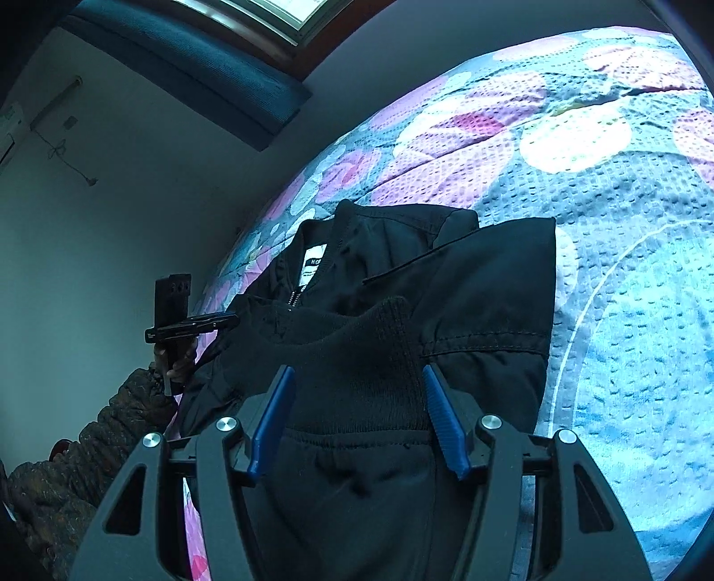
Along the camera's viewing axis, the spot at pixel (340, 262) is twenty-five centimetres out.
As the crow flies, the spot at pixel (453, 299) to the spot at pixel (458, 412) is six centimetres.
In camera coordinates, the spot at pixel (458, 412) has a depth of eight centimetres.
